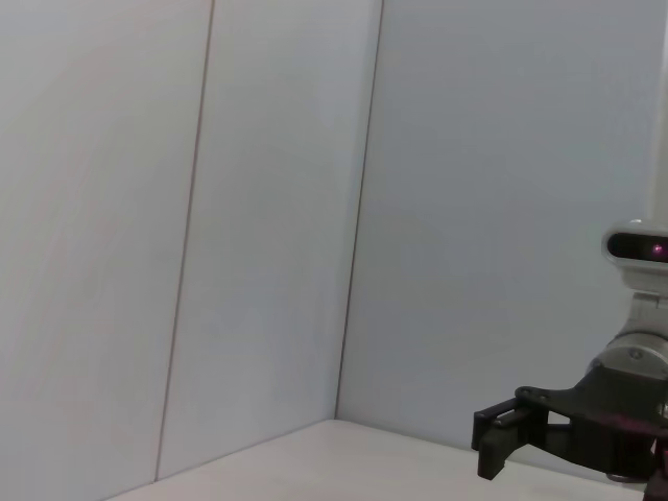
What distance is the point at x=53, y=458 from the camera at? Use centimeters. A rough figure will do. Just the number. 51
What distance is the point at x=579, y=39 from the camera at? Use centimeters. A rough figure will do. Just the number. 86
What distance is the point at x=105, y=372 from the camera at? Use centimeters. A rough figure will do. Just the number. 55
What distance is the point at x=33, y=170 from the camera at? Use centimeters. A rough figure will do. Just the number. 47
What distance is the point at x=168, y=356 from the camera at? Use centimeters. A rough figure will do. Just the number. 62
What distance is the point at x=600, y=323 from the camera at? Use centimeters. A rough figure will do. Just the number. 83
